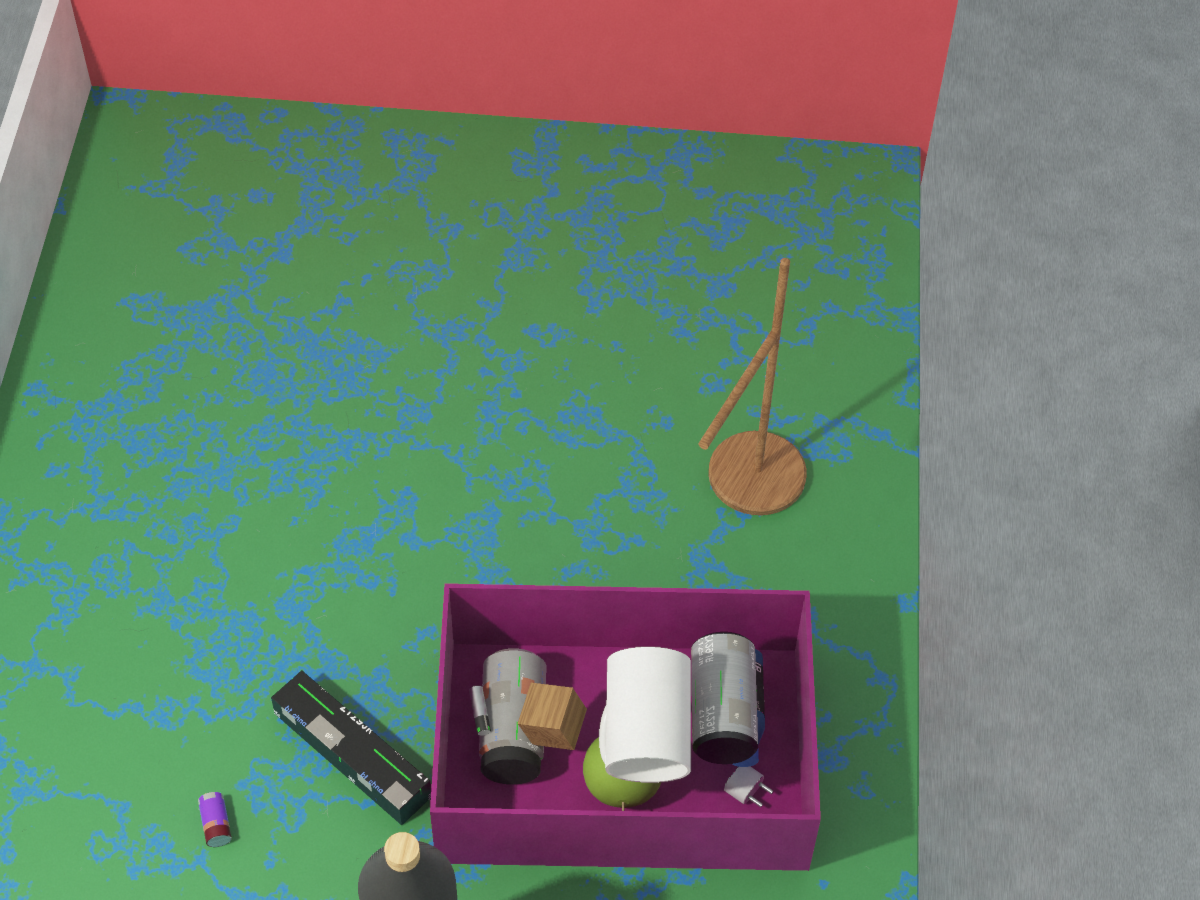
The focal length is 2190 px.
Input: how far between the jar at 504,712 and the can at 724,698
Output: 23 cm.
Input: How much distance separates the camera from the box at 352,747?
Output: 226 cm.
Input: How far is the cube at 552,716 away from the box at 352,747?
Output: 22 cm.
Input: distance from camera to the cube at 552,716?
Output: 219 cm.
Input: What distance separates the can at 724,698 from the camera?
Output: 220 cm.
